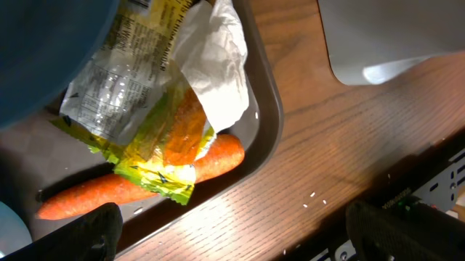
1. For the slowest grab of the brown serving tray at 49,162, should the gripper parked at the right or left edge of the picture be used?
right
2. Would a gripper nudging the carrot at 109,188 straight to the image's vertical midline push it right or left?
right
